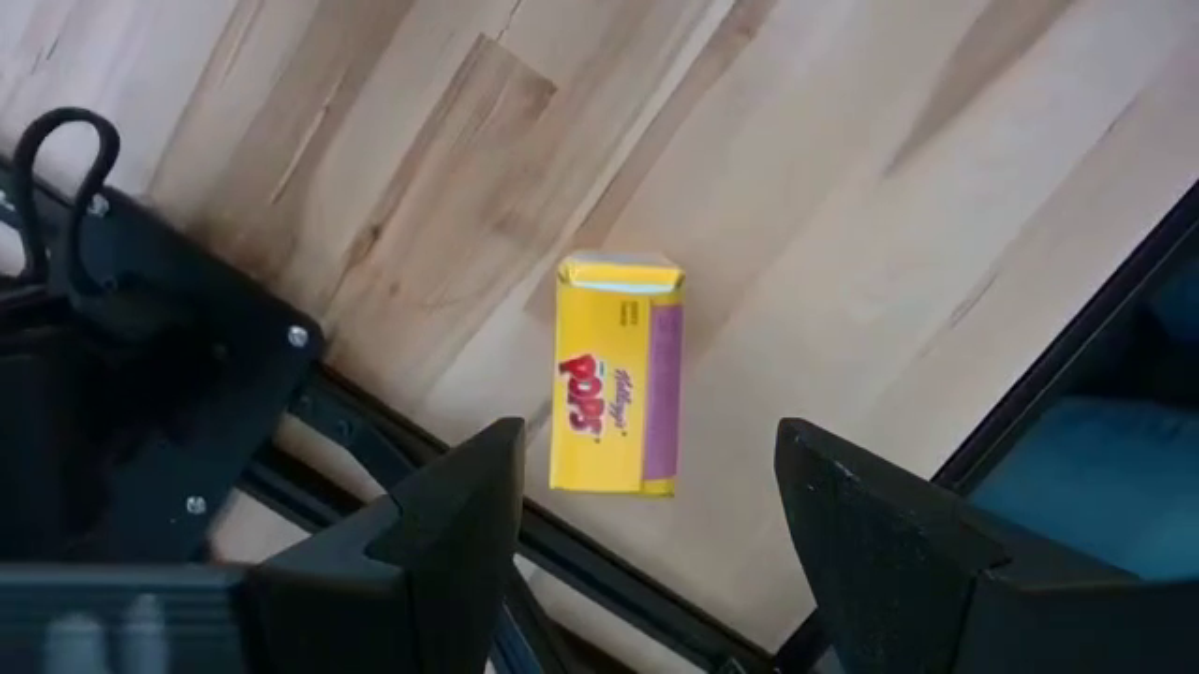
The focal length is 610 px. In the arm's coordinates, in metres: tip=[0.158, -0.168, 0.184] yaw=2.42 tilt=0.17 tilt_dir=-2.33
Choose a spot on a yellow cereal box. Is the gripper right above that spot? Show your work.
Yellow cereal box: pixel (619, 354)
Where the gripper would land: (637, 363)
Offset right in the image ~ -0.006 m
Offset up in the image ~ 0.003 m
Image right, in the arm's axes = (cos(yaw), sin(yaw)) = (cos(2.42), sin(2.42)) = (-0.751, 0.661)
Image up, in the arm's axes = (-sin(yaw), cos(yaw)) = (-0.661, -0.751)
Move = offset right * image right + offset up * image up = -0.006 * (-0.751, 0.661) + 0.003 * (-0.661, -0.751) = (0.003, -0.006) m
Target = tip + move = (0.158, -0.168) + (0.003, -0.006) = (0.161, -0.174) m
Length of the move = sqrt(0.003**2 + (-0.006)**2) = 0.007 m
Lined up (within 0.02 m)? 0.007 < 0.02, so yes
